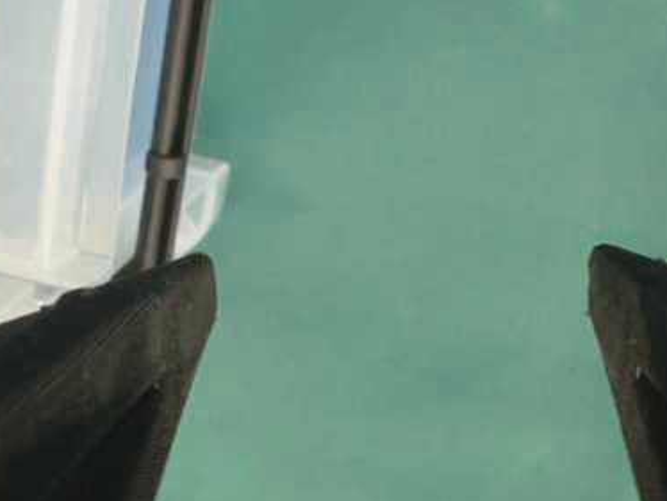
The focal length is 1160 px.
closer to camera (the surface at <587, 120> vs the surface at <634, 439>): the surface at <634, 439>
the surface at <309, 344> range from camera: 416 millimeters
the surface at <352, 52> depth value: 376 millimeters
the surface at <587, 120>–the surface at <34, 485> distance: 286 millimeters
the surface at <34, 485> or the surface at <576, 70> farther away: the surface at <576, 70>
